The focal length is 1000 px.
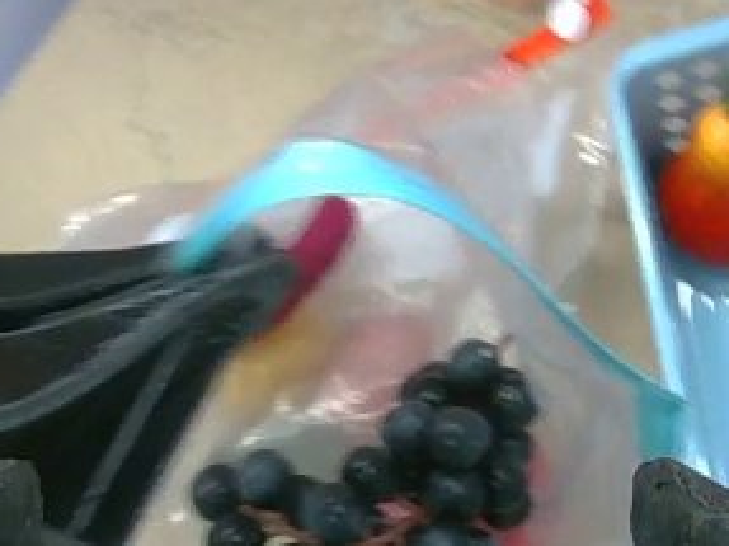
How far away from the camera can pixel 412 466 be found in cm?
29.8

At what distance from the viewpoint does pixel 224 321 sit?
218 mm

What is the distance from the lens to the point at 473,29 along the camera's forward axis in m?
0.547

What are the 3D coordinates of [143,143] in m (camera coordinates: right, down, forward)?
(-0.131, -0.076, 0.599)

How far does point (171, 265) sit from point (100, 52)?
1.554ft

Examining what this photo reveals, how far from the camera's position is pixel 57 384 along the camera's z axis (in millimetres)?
167

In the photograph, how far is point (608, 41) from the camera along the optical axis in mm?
514

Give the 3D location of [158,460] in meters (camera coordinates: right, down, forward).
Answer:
(-0.045, 0.041, 0.213)

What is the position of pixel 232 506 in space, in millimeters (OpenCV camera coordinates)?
(-41, 73, 305)

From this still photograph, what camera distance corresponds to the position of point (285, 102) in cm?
57.2

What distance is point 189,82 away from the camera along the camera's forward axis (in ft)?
1.987

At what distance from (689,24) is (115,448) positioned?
0.397m

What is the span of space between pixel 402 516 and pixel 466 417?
35 millimetres

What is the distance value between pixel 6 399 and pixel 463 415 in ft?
0.557

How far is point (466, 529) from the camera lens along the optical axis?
0.291 metres

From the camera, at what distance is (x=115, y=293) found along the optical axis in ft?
0.649
